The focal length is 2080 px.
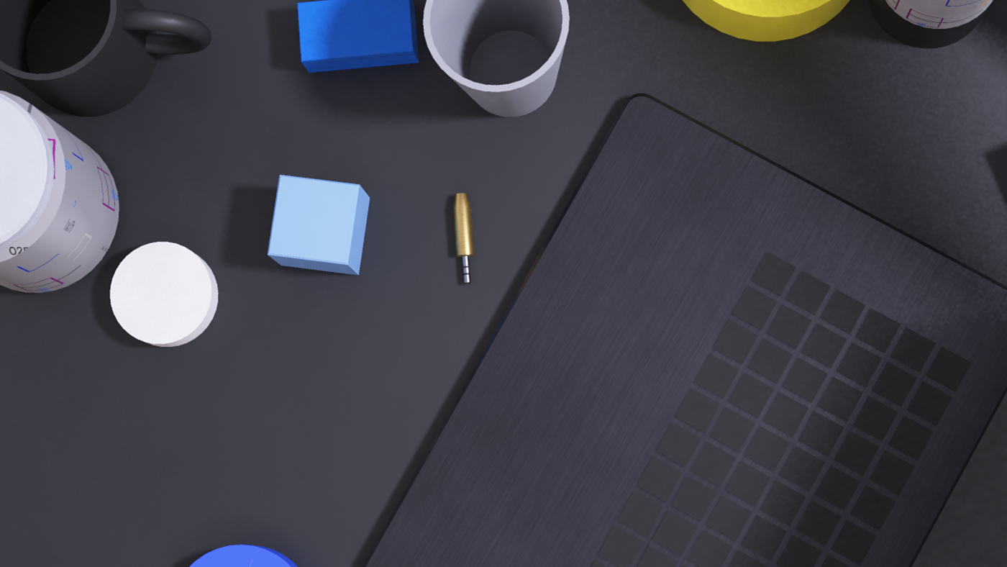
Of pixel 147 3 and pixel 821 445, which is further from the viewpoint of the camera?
pixel 147 3

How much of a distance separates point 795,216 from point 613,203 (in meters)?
0.088

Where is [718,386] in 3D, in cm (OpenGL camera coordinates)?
(10.4, -5.0, -100.4)

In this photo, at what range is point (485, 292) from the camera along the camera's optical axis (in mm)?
1031

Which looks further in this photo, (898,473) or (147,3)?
(147,3)

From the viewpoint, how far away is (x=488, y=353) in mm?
1015

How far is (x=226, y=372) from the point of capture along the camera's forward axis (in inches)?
40.75

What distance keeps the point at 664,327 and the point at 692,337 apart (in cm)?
1.4

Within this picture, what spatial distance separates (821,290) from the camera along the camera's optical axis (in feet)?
3.303

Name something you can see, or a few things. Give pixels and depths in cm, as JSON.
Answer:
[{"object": "mug", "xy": [75, 36], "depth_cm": 105.8}, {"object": "cap", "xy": [164, 294], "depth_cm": 102.6}]

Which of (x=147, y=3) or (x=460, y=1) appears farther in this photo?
(x=147, y=3)

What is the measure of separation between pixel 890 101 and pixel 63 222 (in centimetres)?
40.6

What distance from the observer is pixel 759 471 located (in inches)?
39.28

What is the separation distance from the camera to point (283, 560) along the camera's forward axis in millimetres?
1002

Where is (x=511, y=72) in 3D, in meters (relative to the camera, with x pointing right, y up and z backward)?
(0.004, 0.106, -1.040)

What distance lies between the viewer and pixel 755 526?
994 mm

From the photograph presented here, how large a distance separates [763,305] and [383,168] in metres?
0.201

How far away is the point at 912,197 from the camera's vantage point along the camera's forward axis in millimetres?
1022
